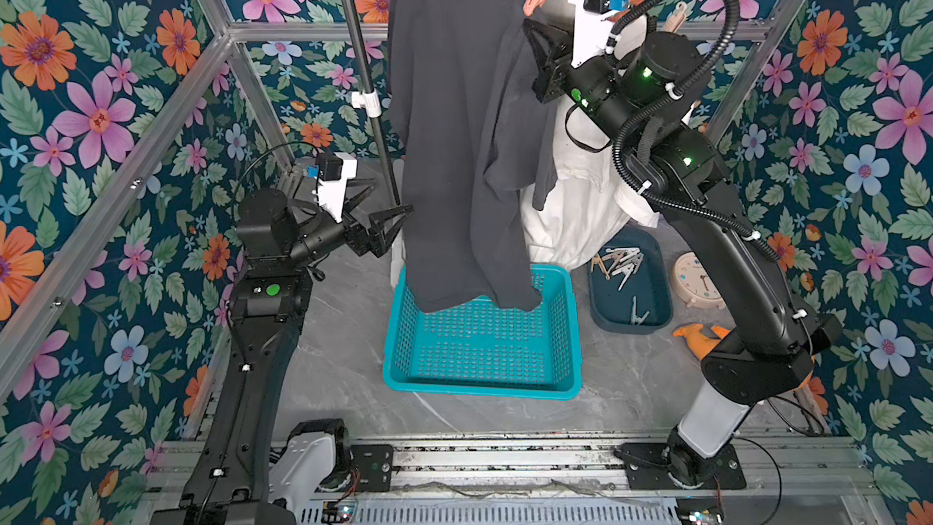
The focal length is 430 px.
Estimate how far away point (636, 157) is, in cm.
44.4
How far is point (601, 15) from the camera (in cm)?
43.3
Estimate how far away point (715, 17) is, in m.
0.942
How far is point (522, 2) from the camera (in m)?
0.525
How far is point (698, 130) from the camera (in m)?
1.189
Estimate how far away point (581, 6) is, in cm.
44.6
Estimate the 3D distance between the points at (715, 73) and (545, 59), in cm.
75.6
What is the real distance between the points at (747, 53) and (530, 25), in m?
0.758
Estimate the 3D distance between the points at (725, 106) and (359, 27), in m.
0.927
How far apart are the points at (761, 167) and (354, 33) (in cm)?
94.4
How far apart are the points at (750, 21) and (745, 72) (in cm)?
12.3
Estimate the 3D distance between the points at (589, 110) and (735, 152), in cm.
82.6
